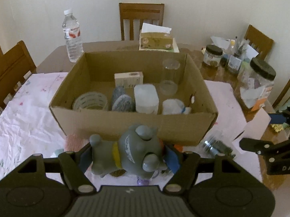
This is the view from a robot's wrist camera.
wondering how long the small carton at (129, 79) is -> About 3.1 inches
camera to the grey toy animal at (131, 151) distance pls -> About 4.9 inches
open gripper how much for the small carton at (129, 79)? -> About 1.8 inches
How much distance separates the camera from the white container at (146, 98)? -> About 11.0 inches
